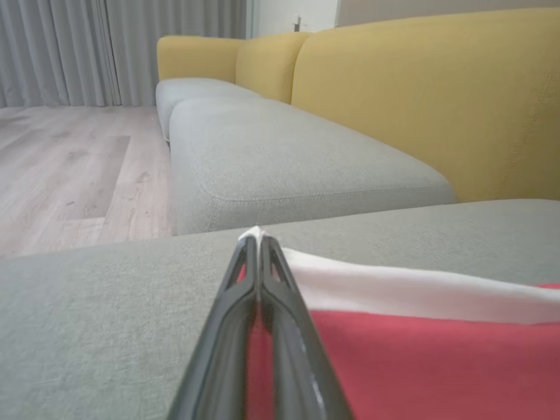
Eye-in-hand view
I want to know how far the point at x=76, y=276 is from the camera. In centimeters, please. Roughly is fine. about 21 cm
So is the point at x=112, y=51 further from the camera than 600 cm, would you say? no
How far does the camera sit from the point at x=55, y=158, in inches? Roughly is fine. about 57 in
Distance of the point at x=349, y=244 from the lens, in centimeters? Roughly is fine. about 29 cm
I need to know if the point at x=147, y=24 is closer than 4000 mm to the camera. yes
